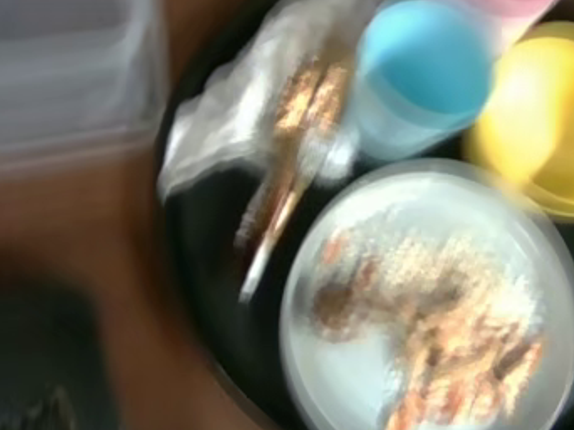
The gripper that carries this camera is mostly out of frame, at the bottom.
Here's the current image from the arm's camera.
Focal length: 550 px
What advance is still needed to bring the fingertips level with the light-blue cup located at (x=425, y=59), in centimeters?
27.7 centimeters.
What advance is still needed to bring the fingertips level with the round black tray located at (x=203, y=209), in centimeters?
22.9 centimeters.
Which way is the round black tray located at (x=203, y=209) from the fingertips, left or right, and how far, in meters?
Left by 0.084 meters.
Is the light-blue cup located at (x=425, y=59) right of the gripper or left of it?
Right.
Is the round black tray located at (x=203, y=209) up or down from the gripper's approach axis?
Down.
